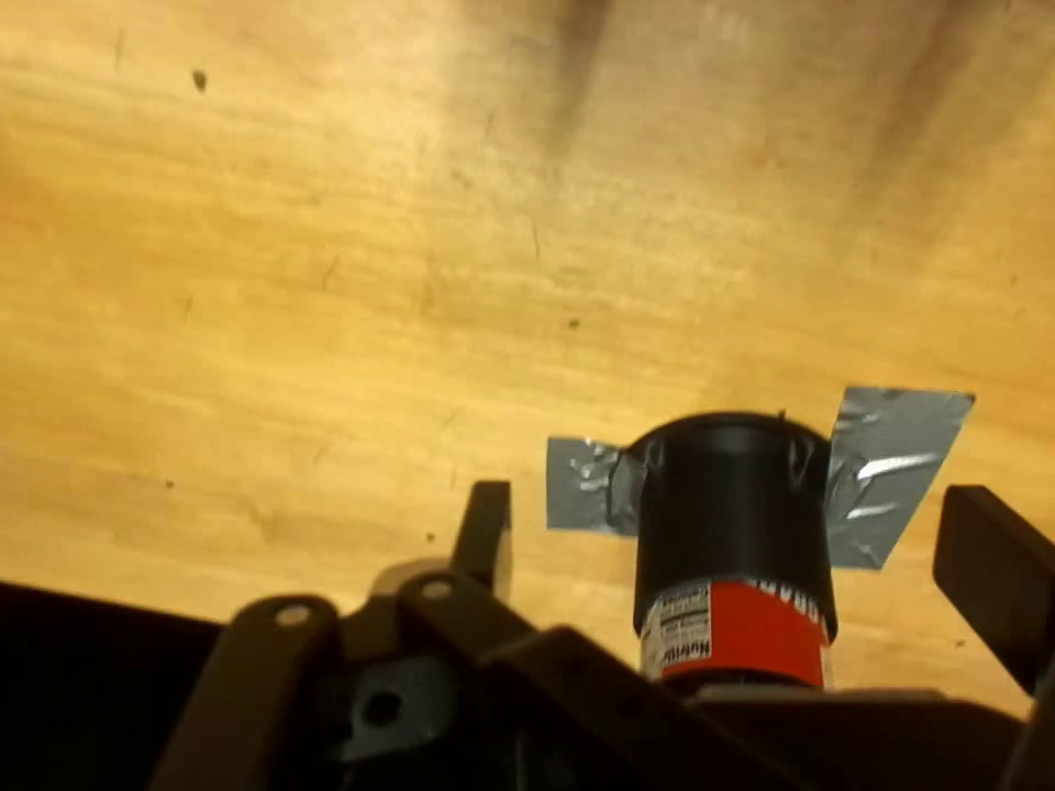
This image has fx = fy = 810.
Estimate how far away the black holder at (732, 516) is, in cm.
32.6
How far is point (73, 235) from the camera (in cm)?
29.4
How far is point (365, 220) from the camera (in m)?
0.275
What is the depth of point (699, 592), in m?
0.291
